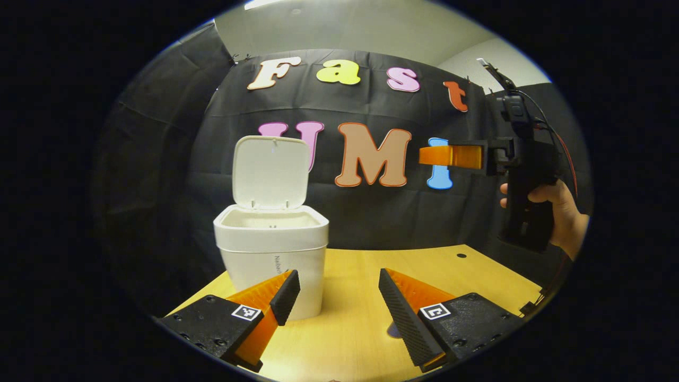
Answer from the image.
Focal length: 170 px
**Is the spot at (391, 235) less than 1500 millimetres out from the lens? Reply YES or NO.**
YES

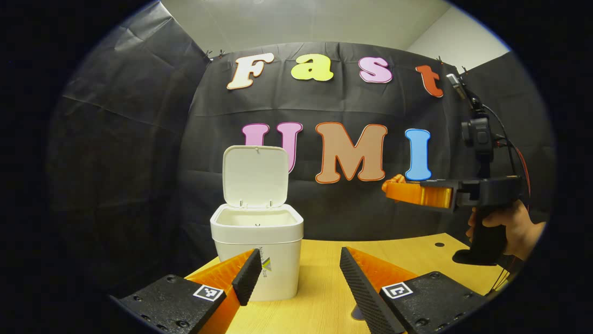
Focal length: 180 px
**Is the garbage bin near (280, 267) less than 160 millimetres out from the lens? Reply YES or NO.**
NO

